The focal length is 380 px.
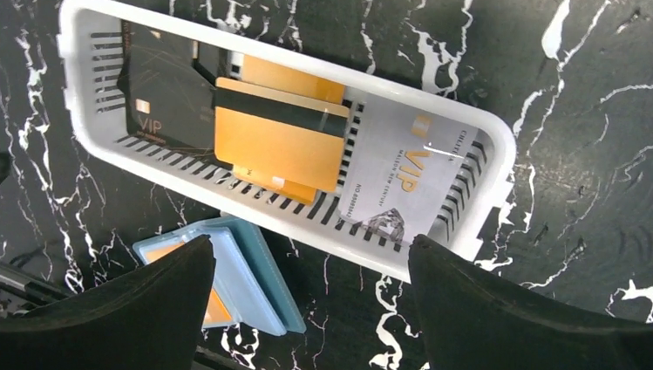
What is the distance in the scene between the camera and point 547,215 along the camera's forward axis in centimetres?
22.3

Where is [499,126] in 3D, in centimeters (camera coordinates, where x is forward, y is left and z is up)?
(17.2, -7.8, 2.6)

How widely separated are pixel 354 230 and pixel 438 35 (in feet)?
0.404

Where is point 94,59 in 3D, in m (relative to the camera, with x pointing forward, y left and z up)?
(0.249, 0.156, 0.084)

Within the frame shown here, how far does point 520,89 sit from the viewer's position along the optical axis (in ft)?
0.661

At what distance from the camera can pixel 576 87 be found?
19.3cm

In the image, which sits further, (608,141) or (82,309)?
(608,141)

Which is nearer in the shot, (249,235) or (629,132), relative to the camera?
(629,132)

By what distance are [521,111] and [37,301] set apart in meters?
0.555

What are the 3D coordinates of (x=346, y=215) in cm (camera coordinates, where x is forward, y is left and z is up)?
(24.3, -1.3, -1.9)

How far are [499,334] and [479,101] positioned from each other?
0.161 m

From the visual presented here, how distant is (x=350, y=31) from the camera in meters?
0.217

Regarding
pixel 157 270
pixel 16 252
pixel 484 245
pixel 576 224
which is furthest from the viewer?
pixel 16 252

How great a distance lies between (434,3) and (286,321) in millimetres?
238

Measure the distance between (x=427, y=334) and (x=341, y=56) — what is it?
162mm

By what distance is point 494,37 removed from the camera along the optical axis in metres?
0.196

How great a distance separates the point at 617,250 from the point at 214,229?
259mm

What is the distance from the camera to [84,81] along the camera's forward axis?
24.8 cm

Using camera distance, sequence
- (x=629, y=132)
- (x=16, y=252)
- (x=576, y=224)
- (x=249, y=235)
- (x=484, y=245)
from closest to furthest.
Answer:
1. (x=629, y=132)
2. (x=576, y=224)
3. (x=484, y=245)
4. (x=249, y=235)
5. (x=16, y=252)

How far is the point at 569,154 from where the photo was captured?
20.6 centimetres

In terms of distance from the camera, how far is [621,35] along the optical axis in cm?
18.0

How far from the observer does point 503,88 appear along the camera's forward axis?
0.204m

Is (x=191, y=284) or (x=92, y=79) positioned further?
(x=92, y=79)
